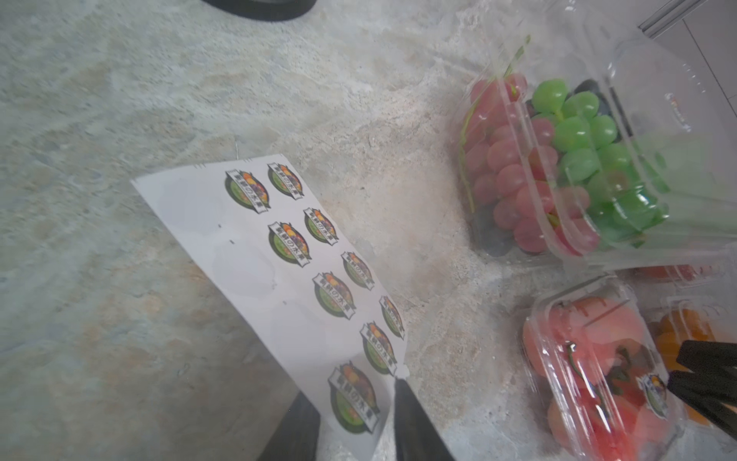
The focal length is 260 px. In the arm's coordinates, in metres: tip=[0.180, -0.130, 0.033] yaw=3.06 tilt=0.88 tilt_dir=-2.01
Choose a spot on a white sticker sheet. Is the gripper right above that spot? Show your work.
White sticker sheet: at (287, 272)
Spot straight below the gripper: (358, 387)
Gap right in the image ≈ -0.030 m
Gap up in the image ≈ 0.038 m
Image right, in the arm's axes = (cos(yaw), sin(yaw)) = (cos(3.06), sin(3.06)) = (-0.997, 0.082)
Image up, in the arm's axes = (-sin(yaw), cos(yaw)) = (-0.082, -0.997)
Move = gap right × image right + gap up × image up = -0.030 × (-0.997, 0.082) + 0.038 × (-0.082, -0.997) = (0.027, -0.040) m
Target = tip + move = (0.180, -0.130) + (0.027, -0.040) = (0.207, -0.170) m
Length of the move = √(0.027² + (-0.040)²) = 0.048 m
Lined up (within 0.02 m)? 0.048 ≥ 0.02, so no
